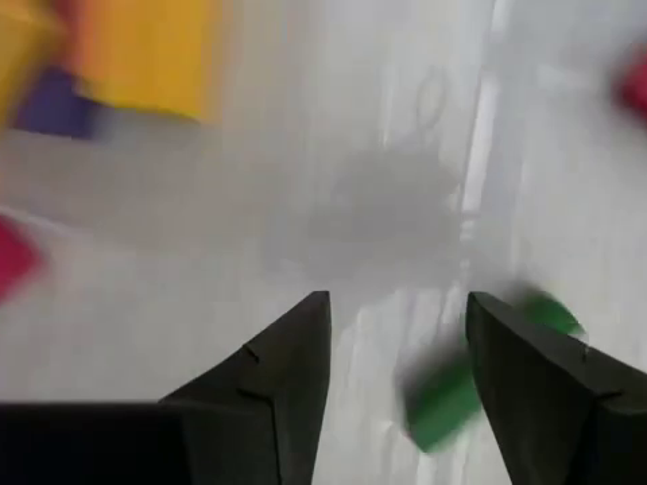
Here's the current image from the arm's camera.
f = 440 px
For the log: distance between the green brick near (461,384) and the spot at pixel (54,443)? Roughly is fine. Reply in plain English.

Looks like 0.16m.

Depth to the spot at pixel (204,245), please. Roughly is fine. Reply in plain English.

I'd say 0.19m.

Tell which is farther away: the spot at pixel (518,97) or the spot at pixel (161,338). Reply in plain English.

The spot at pixel (161,338) sits farther back.

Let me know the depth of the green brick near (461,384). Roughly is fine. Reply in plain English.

Maybe 0.17m.

